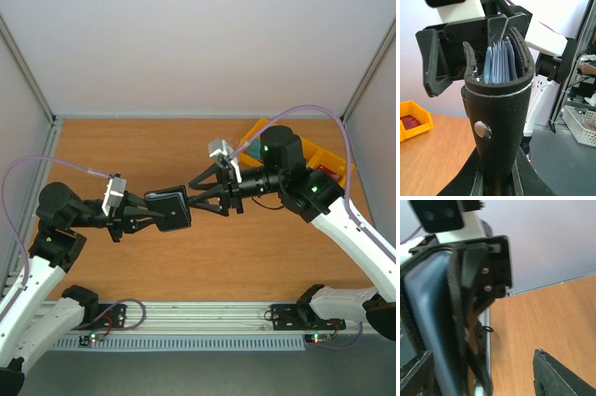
<question>Left/right offset of the holder at pixel (428, 324) with respect to the end effector?</question>
<answer>0.027 m to the left</answer>
<question>In the camera on the hand, the holder at pixel (428, 324) is how much up or down from the gripper center line?</question>
<answer>0.019 m up</answer>
<question>Along the approach direction, how far must the gripper still advance to reach the holder at pixel (428, 324)?</question>
<answer>0.005 m</answer>
